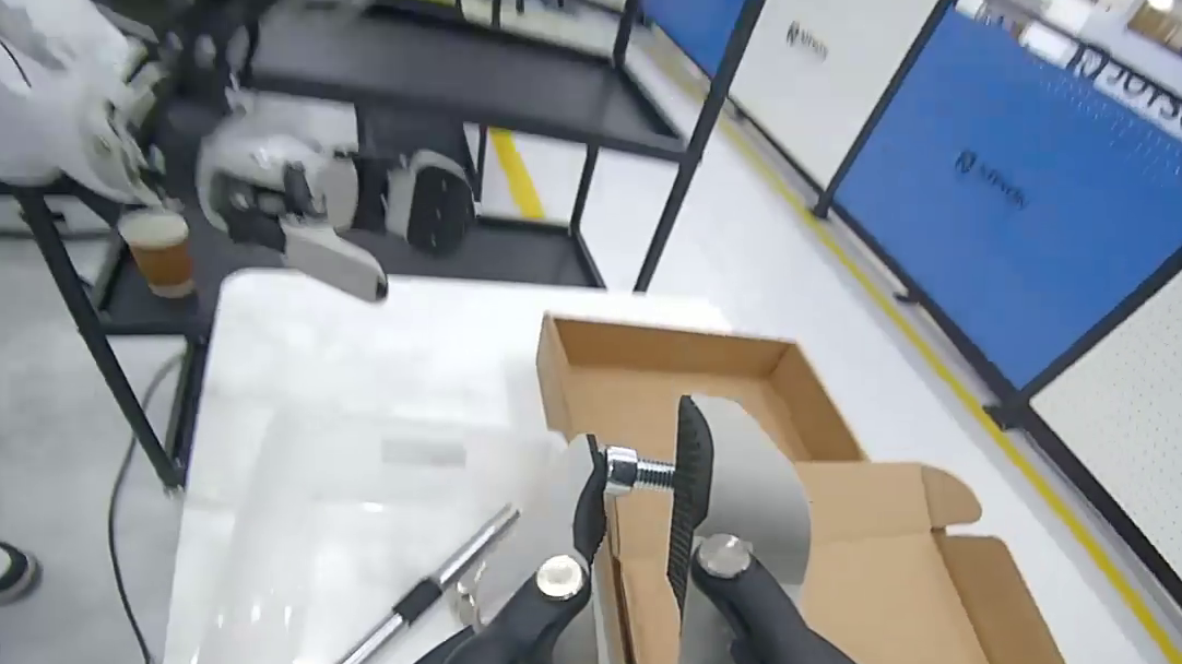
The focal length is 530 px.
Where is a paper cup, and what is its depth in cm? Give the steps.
Location: (161, 255)
Edges: (133, 257), (188, 251)
Apparent span = √((188 − 133)² + (257 − 251)²) = 55 px
Real span ≈ 6.2 cm
Distance from the camera = focal length × real span / apparent span = 530 × 6.2 / 55 = 59.7 cm
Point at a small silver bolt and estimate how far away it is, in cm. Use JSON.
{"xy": [629, 469], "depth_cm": 11.9}
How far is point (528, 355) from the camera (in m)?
0.562
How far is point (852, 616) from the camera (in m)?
0.375
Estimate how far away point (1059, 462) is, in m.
1.831
